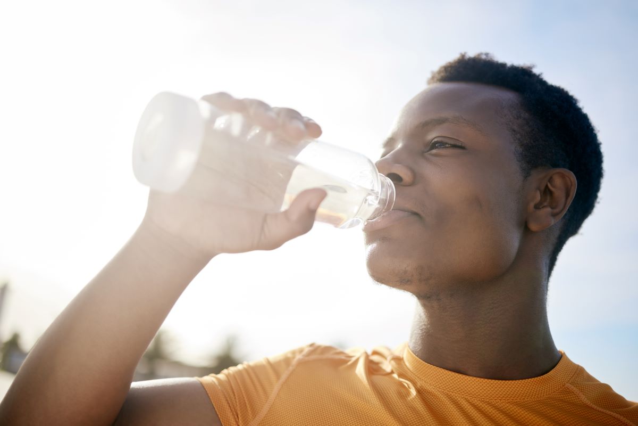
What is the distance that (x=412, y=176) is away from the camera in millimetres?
2141

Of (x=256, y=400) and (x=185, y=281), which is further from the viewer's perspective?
(x=256, y=400)

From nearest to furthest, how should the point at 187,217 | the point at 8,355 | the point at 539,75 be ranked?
the point at 187,217
the point at 539,75
the point at 8,355

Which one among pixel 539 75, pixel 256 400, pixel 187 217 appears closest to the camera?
pixel 187 217

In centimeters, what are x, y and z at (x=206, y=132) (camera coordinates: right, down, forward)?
(-37, -26, 164)

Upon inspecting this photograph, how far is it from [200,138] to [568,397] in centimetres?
174

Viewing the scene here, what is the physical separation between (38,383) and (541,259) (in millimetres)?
2157

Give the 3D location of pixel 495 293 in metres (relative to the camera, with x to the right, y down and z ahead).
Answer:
(0.79, 0.36, 2.23)

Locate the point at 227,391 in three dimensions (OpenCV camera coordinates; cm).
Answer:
(-36, 71, 200)

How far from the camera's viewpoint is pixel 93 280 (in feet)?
5.53

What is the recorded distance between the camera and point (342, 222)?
2.02m

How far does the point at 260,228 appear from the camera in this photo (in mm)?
1632

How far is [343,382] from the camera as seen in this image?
2.13 meters

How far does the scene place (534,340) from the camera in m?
2.22

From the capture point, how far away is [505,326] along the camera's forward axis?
221 centimetres

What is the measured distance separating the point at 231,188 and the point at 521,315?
145cm

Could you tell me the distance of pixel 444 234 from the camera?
6.71 feet

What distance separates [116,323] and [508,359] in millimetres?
1587

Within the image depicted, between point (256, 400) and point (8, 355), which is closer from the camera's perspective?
point (256, 400)

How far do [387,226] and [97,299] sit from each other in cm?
113

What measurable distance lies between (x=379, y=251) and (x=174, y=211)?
33.6 inches

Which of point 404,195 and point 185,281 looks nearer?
point 185,281

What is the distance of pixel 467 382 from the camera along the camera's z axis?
2.04m
